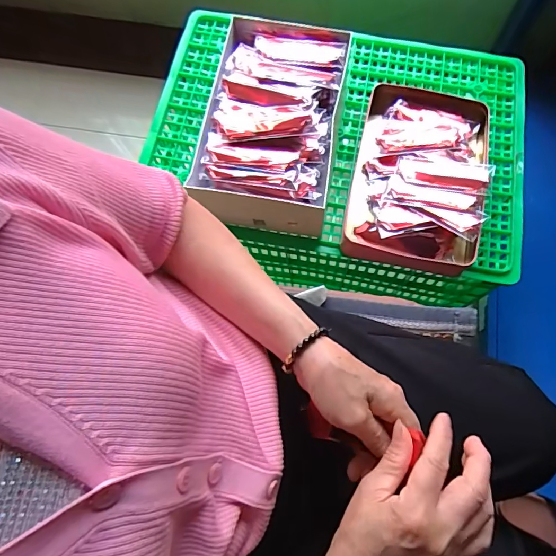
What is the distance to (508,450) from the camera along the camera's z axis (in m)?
0.43

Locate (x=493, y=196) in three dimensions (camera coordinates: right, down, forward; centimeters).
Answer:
(37.5, -14.3, 67.7)

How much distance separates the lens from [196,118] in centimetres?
76.1

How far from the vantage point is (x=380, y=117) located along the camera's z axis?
703 millimetres

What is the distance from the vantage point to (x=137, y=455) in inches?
8.93

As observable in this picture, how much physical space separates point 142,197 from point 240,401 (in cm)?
17.7

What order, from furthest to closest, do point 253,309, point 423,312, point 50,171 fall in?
point 423,312 > point 253,309 > point 50,171

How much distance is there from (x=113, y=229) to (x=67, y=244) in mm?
48

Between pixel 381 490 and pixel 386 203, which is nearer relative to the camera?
pixel 381 490

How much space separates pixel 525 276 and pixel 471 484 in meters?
0.86

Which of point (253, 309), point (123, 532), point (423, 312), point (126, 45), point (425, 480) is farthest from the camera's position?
point (126, 45)

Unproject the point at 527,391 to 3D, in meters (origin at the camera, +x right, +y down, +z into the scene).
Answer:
(0.289, 0.129, 0.456)

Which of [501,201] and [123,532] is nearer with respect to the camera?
[123,532]

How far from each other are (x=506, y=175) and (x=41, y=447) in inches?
29.13

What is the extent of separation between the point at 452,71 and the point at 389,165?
0.27m

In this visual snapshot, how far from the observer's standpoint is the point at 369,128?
2.326 feet

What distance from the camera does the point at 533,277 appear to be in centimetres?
96.0

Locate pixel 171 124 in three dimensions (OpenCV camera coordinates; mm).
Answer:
(-185, -281, 759)

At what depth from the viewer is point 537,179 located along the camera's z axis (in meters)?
0.96

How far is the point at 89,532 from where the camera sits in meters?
0.21

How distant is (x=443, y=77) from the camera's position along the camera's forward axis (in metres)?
0.74

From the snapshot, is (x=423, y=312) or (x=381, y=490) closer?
(x=381, y=490)

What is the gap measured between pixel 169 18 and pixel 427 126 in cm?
105.6
